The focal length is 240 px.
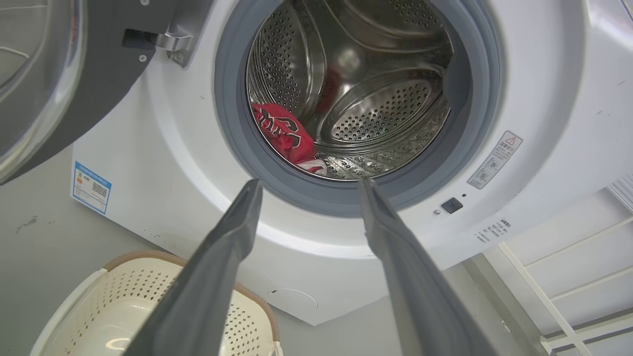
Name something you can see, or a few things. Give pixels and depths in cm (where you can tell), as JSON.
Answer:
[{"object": "clothes", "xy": [284, 133], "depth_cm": 47.6}, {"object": "white rack", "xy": [583, 277]}]

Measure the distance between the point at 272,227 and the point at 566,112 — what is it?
0.426 meters

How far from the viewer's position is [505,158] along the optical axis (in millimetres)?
307

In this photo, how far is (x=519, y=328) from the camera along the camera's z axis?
1.353 metres

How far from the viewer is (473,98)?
0.270 meters

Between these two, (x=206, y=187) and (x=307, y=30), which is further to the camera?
(x=307, y=30)

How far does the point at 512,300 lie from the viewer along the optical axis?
147.6 centimetres

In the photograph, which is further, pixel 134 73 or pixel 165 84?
pixel 165 84

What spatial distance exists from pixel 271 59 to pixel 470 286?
62.47 inches

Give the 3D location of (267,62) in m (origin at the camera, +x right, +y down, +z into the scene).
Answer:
(-0.127, -0.300, 0.663)

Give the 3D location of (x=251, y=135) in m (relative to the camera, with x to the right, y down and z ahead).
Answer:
(-0.099, -0.058, 0.388)

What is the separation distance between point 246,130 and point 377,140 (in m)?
0.474

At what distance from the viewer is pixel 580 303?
1.326 meters

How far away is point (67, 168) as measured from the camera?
49.2 centimetres

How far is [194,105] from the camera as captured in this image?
0.332 m

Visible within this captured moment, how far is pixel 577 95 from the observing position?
0.779 feet

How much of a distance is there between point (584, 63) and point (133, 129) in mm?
535

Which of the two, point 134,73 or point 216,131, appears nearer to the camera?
point 134,73
